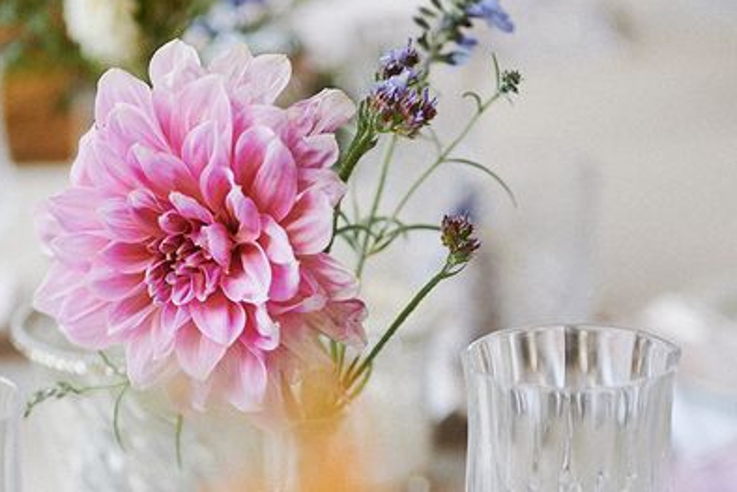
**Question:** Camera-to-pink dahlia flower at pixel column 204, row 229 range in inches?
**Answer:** Roughly 40.5 inches.

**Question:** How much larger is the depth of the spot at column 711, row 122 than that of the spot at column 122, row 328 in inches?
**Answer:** Roughly 44.5 inches.

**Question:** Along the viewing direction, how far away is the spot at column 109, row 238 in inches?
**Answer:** Roughly 41.2 inches.

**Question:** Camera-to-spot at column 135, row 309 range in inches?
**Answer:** Roughly 41.2 inches.

